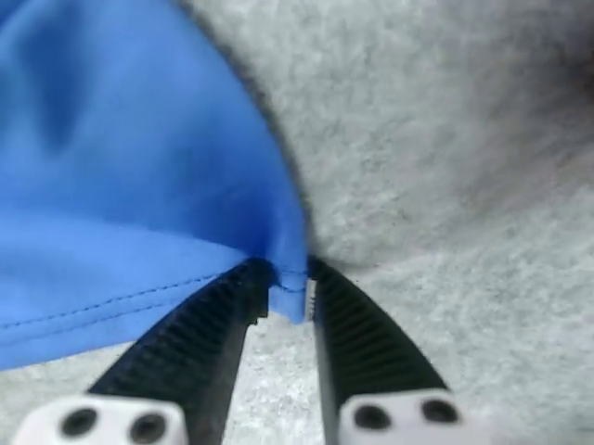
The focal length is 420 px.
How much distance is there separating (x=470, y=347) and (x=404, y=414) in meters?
0.07

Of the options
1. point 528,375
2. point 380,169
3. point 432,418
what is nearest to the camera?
point 432,418

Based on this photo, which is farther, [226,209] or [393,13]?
[226,209]

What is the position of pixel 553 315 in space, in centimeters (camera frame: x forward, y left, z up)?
(12.9, -8.0, -3.0)

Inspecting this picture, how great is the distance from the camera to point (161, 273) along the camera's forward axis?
11.7 cm

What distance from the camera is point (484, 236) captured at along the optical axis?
0.11m

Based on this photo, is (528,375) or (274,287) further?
(528,375)

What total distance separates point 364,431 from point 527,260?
72 mm

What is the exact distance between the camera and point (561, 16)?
8.0 cm

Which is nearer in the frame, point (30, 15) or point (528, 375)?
point (30, 15)

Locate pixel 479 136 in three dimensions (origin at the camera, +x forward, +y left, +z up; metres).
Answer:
(0.095, -0.042, 0.018)

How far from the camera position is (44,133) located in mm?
91

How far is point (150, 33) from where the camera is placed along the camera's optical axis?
8.0cm

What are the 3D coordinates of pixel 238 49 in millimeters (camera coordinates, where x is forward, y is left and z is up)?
(84, 11, 33)

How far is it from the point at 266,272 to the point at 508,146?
6.7 cm

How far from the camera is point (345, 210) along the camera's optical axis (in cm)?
10.6

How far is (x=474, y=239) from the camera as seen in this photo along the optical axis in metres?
0.11

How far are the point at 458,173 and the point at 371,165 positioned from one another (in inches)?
0.82

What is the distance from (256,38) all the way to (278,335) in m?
0.09

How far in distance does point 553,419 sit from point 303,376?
10.3 cm

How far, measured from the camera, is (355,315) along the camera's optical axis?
0.10m

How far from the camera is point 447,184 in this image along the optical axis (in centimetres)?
10.2

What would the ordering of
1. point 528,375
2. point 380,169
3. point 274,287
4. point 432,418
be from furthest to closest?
1. point 528,375
2. point 274,287
3. point 380,169
4. point 432,418
